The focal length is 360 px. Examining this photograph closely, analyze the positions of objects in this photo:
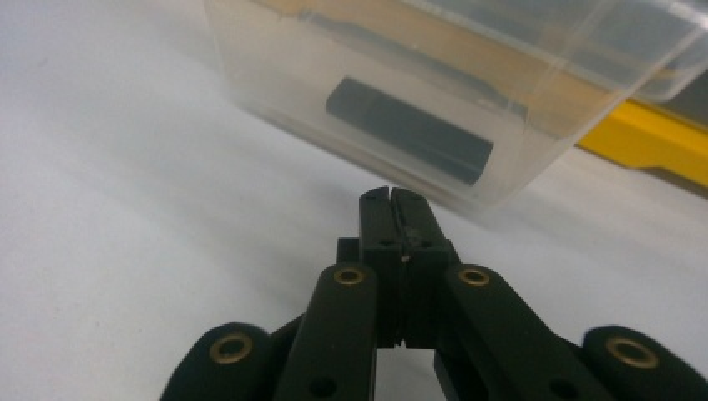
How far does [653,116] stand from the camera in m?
0.162

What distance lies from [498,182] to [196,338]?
11.4 centimetres

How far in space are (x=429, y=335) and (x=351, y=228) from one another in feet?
0.225

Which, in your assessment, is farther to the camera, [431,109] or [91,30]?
[91,30]

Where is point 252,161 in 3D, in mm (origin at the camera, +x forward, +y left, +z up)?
(152, 42, 17)

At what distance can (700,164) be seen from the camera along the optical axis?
0.160 m

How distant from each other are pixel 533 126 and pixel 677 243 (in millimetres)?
122

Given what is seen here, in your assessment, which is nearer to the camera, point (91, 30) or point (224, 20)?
point (224, 20)

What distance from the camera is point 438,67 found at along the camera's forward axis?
0.093m

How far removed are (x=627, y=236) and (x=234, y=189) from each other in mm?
171

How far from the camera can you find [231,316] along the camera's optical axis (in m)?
0.122

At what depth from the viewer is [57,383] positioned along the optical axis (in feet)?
0.351

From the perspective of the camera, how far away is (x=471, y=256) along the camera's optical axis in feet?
0.476

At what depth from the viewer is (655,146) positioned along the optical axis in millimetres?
162

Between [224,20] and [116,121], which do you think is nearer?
[224,20]

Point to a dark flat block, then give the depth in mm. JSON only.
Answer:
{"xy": [409, 129], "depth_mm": 121}

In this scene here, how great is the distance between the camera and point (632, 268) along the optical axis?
0.152m

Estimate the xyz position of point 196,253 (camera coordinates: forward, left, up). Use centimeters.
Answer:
(13.1, 5.7, -1.9)
